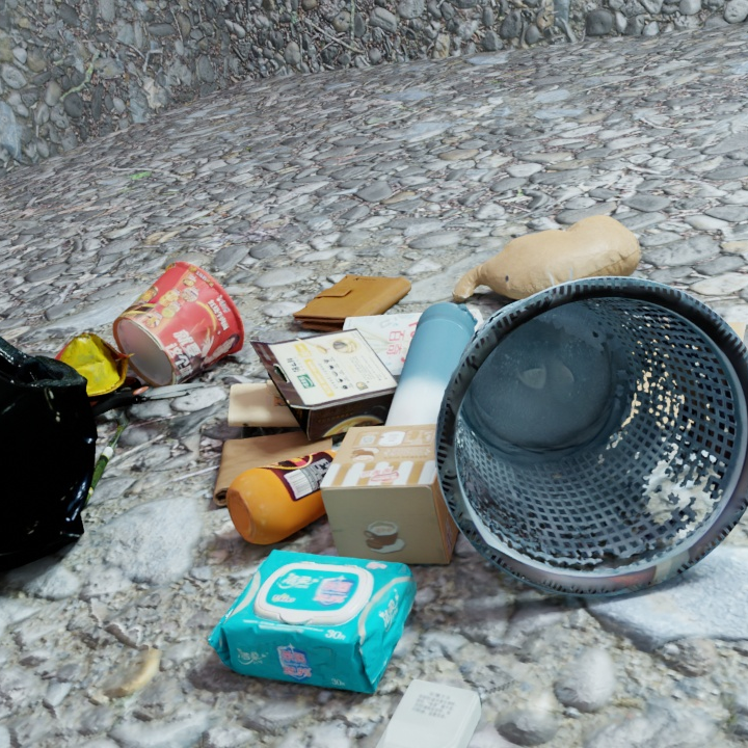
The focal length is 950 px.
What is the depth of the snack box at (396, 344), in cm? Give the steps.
Opposite edges: (342, 329), (482, 314)
Actual span ≈ 15.4 cm
Span in pixels = √((482 - 342)² + (329 - 314)²) = 141 px
Depth = focal length · actual span / span in pixels = 950 · 15.4 / 141 = 103.8 cm
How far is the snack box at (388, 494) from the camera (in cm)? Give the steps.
Opposite edges: (388, 426), (388, 560)
Actual span ≈ 11.0 cm
Span in pixels = 560 - 426 = 134 px
Depth = focal length · actual span / span in pixels = 950 · 11.0 / 134 = 78.0 cm
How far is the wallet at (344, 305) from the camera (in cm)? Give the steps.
Opposite edges: (294, 320), (407, 278)
Actual span ≈ 15.7 cm
Span in pixels = √((407 - 294)² + (320 - 278)²) = 121 px
Depth = focal length · actual span / span in pixels = 950 · 15.7 / 121 = 123.3 cm
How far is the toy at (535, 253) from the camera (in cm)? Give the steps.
Opposite edges: (453, 288), (640, 247)
Actual span ≈ 23.2 cm
Span in pixels = √((640 - 453)² + (288 - 247)²) = 191 px
Depth = focal length · actual span / span in pixels = 950 · 23.2 / 191 = 115.4 cm
